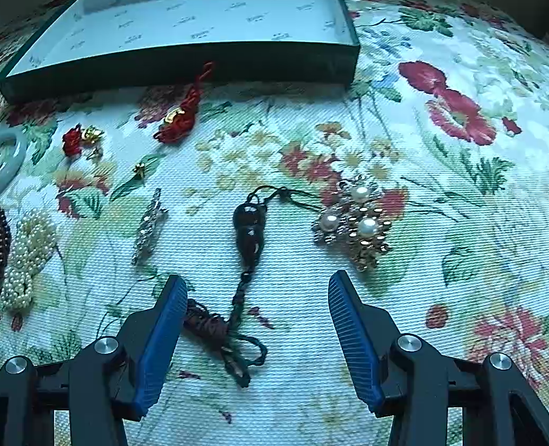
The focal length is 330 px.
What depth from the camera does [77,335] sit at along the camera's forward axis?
14.0 centimetres

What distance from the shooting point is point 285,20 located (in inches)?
10.87

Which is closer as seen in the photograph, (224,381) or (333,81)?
(224,381)

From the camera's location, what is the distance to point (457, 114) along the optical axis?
0.709ft

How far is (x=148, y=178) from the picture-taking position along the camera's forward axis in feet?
0.614

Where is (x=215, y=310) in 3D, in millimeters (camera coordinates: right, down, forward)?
(-28, 42, 150)

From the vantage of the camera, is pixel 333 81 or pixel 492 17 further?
pixel 492 17

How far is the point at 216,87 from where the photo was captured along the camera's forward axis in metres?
0.227

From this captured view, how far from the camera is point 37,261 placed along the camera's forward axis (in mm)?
154

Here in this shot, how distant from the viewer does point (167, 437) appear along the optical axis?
0.119m

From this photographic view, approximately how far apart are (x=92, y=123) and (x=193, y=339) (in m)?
0.179

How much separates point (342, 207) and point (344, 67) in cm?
11.6

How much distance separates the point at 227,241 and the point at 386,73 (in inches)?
7.47

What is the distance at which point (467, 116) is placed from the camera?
216 mm

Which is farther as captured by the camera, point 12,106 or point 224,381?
point 12,106

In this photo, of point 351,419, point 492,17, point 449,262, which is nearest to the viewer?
point 351,419

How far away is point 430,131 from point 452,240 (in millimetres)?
85

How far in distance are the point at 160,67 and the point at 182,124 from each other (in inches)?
2.46

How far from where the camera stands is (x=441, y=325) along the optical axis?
0.472 ft

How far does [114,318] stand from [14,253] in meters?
0.073

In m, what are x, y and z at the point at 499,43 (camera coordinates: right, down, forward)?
(0.290, -0.217, 0.289)

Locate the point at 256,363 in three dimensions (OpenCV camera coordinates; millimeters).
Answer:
(-7, 62, 134)

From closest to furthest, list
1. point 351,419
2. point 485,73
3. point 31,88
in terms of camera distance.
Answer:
point 351,419 → point 31,88 → point 485,73
